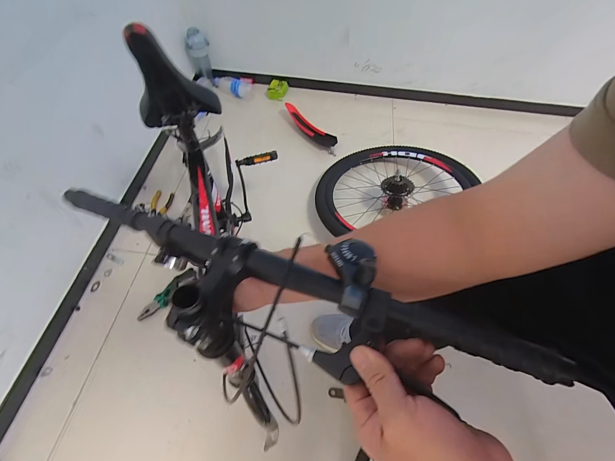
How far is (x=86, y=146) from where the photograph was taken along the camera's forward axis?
0.755 m

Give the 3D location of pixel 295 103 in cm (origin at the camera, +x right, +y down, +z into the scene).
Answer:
(-5.3, -54.2, 121.5)

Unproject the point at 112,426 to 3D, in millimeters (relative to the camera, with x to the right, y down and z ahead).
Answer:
(-446, 447, 650)

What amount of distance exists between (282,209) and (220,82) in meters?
0.718

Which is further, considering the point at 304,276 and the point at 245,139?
the point at 245,139

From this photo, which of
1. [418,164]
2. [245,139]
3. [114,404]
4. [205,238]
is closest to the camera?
[205,238]

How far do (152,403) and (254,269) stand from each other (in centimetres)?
61.6

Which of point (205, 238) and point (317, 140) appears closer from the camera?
point (205, 238)

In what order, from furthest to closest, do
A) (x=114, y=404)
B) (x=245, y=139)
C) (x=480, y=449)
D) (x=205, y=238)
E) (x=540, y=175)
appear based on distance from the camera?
(x=245, y=139) > (x=114, y=404) > (x=205, y=238) > (x=540, y=175) > (x=480, y=449)

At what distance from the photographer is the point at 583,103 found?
1174 millimetres

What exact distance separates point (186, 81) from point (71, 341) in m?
0.733

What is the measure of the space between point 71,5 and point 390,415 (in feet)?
4.980

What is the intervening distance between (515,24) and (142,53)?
4.391 ft

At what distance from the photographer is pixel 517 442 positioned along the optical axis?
73.4cm

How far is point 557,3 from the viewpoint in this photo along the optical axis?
102.8 cm

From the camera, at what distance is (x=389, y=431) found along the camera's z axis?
0.633 ft

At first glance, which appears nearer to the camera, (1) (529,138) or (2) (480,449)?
(2) (480,449)

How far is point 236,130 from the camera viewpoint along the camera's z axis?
1.211 meters

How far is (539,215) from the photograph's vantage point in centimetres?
23.5

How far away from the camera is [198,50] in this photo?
3.685ft

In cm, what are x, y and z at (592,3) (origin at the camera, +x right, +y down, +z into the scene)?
(104.0, -82.9, 103.7)

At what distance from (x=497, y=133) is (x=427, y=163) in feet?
1.335

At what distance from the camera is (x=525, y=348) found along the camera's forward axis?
0.745 feet
